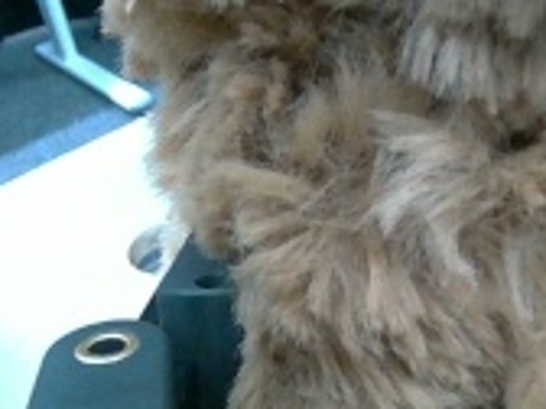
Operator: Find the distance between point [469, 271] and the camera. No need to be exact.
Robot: About 7 centimetres
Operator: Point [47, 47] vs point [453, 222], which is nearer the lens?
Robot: Point [453, 222]
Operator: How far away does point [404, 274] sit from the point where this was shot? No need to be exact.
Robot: About 7 centimetres
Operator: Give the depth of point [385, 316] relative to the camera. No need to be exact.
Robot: About 7 centimetres
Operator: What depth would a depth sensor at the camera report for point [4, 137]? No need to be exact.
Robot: About 180 centimetres
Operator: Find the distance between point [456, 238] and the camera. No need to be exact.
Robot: About 7 centimetres
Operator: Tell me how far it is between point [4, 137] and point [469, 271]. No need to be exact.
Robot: About 185 centimetres
